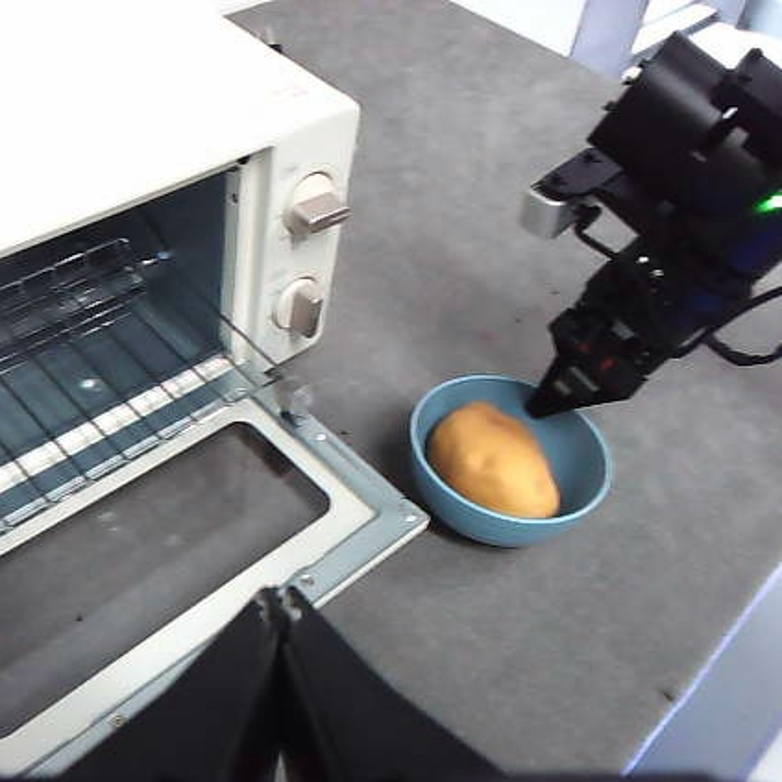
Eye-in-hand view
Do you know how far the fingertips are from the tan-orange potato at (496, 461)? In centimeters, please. 39.4 centimeters.
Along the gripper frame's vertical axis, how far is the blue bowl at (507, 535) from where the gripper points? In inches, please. Down by 5.9 inches.
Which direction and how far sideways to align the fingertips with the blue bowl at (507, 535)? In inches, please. Right by 5.3 inches.
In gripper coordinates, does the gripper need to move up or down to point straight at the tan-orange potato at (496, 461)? Down.
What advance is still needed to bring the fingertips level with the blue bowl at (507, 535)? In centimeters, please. 33.7 centimeters.
